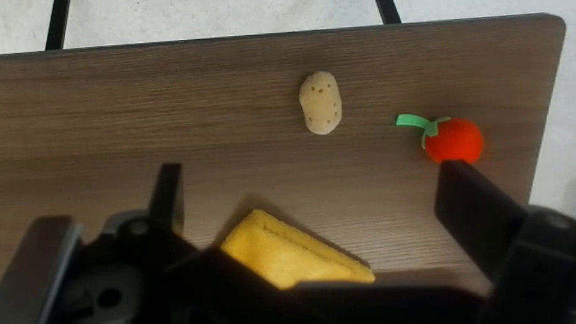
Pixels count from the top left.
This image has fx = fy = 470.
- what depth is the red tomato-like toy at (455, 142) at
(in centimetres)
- approx. 44.9 centimetres
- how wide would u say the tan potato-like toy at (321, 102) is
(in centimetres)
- approx. 3.8 centimetres
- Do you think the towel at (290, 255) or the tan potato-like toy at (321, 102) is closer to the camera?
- the tan potato-like toy
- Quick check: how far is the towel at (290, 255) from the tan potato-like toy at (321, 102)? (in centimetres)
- approx. 18.4 centimetres
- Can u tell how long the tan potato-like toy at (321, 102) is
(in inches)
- approx. 2.3 inches
